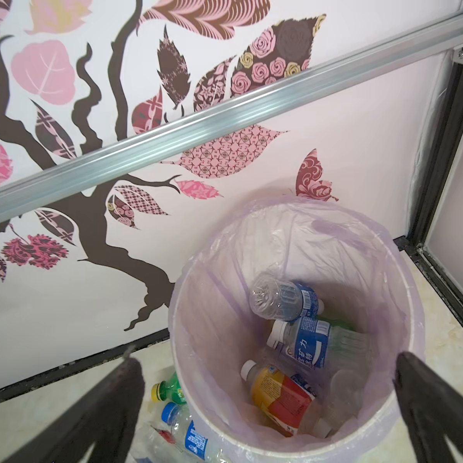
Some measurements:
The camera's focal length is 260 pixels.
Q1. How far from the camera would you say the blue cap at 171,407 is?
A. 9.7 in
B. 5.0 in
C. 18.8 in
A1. C

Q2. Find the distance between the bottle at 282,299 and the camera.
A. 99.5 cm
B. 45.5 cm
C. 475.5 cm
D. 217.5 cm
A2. B

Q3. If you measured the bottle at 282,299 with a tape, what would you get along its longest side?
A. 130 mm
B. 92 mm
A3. A

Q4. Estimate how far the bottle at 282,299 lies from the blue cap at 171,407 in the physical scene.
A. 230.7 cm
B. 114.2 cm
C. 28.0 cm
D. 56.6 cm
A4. C

